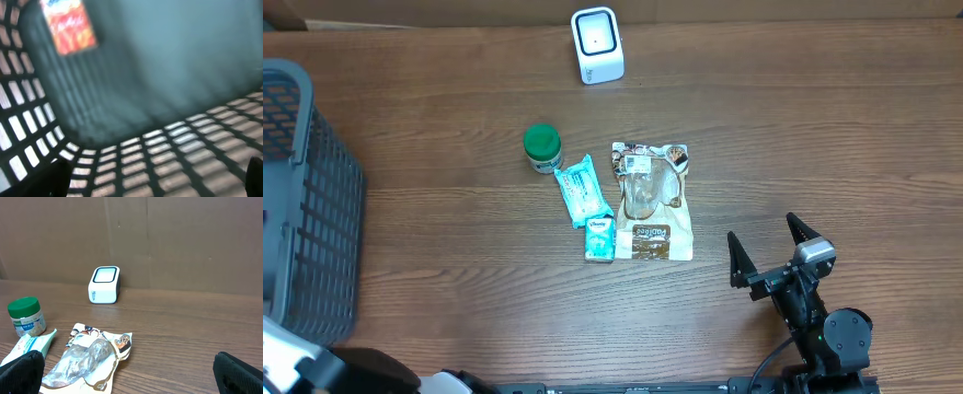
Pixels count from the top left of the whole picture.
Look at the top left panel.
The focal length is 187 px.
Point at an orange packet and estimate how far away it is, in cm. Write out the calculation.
Location: (68, 26)
Edges: (49, 29), (87, 16)
Size in pixels = sqrt((87 - 49)^2 + (29 - 16)^2) = 40 px
Actual size ≈ 5.1 cm
Distance = focal length * actual size / size in pixels = 187 * 5.1 / 40 = 23.8 cm
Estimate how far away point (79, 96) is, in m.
0.282
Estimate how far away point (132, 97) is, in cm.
29.4
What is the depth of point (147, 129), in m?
0.298
